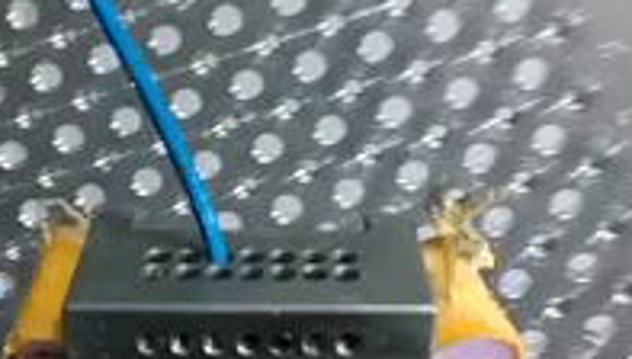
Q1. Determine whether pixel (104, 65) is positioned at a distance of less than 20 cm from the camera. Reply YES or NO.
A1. NO

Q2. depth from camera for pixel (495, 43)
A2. 29.9 cm

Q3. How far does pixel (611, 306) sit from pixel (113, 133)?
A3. 17.0 cm

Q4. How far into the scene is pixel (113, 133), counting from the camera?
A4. 30.6 cm

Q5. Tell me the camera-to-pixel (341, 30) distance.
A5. 29.7 cm

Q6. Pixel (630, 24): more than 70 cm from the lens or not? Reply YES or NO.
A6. NO

